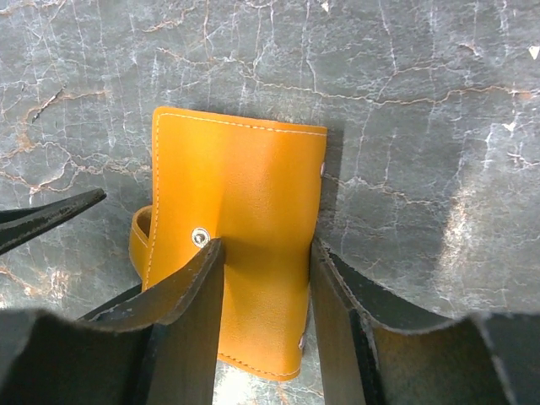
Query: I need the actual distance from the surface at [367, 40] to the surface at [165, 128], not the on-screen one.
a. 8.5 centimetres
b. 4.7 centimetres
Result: a
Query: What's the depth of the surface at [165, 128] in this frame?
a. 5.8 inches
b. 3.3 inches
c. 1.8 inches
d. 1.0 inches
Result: a
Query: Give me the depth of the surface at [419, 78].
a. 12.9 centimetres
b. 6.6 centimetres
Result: a
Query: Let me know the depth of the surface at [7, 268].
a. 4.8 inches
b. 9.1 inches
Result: b
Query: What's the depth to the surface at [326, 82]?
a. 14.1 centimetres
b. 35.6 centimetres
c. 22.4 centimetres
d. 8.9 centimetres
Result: a
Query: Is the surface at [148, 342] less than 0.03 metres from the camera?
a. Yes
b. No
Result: b
